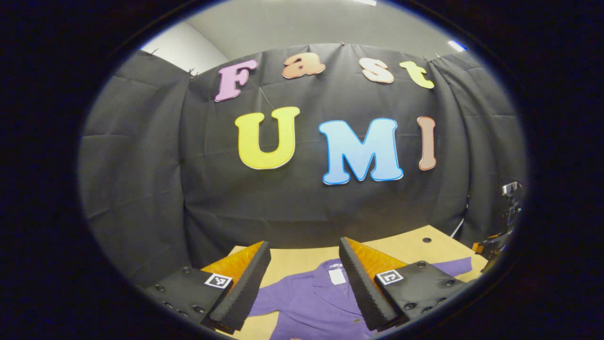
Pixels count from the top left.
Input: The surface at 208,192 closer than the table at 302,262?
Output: no
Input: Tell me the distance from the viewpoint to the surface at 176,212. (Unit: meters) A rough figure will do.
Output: 0.77
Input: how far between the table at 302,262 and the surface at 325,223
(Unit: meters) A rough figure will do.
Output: 0.26
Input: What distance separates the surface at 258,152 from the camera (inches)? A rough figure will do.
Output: 31
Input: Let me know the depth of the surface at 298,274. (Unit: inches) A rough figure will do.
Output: 20
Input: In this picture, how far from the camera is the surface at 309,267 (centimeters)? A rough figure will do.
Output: 57
